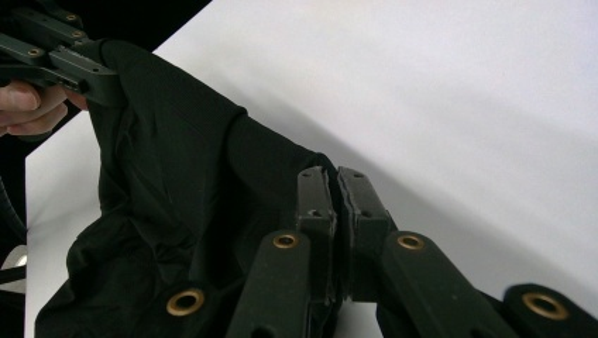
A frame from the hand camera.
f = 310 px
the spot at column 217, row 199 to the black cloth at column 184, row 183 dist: 3 cm.
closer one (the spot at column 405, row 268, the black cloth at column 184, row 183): The spot at column 405, row 268.
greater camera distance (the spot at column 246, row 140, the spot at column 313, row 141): The spot at column 313, row 141.
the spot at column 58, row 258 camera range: 31 cm.
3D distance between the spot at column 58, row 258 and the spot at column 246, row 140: 29 cm.
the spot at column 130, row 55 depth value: 18 cm.
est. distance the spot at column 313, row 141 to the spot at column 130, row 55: 14 cm.
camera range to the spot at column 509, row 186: 17 cm.
